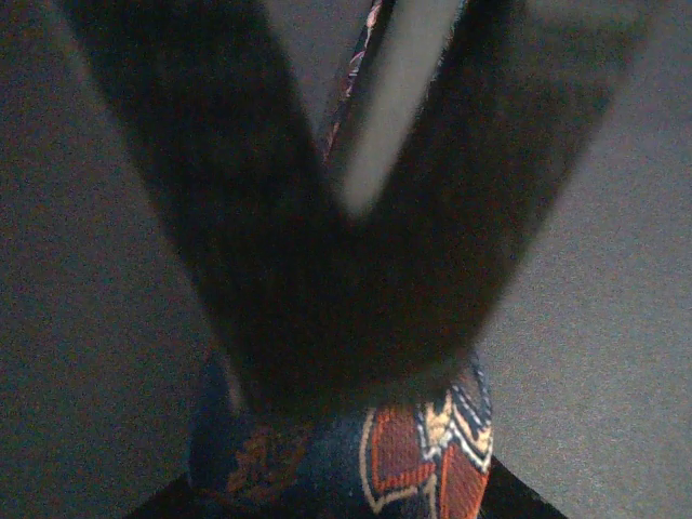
The floral fabric @ (433, 454) is located 4.4 cm from the end effector's fingertips.
